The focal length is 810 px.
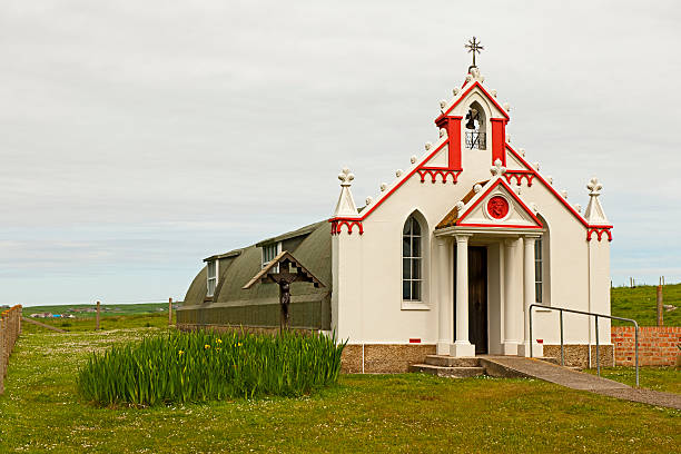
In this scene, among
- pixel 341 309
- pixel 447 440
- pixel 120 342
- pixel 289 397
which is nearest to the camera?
pixel 447 440

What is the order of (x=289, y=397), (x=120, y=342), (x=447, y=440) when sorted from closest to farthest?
(x=447, y=440)
(x=289, y=397)
(x=120, y=342)

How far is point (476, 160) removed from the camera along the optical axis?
22.4 meters

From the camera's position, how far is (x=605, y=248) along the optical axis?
76.4 feet

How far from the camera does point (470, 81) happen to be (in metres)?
22.5

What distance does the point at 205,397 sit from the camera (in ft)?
49.5

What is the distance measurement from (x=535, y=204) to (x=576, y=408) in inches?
379

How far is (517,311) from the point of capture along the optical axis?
71.7ft

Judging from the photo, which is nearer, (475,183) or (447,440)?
(447,440)

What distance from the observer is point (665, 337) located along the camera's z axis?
24047 mm

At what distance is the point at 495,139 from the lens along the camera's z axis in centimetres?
2267

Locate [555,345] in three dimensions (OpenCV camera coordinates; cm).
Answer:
(598, 329, 2247)

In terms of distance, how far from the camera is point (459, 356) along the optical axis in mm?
20500

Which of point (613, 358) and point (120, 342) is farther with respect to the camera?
point (120, 342)

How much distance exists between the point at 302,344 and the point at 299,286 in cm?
866

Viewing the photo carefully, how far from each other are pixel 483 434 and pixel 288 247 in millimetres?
17908

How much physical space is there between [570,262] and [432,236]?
14.3 ft

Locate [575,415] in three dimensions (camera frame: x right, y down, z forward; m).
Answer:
(3.92, 3.14, 13.48)

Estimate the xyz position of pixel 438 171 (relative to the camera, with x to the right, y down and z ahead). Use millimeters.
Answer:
(2669, -1493, 21922)

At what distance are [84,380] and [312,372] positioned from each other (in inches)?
174

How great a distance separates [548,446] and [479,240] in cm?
1141

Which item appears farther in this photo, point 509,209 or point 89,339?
point 89,339

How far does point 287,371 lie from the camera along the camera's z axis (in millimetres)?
15820
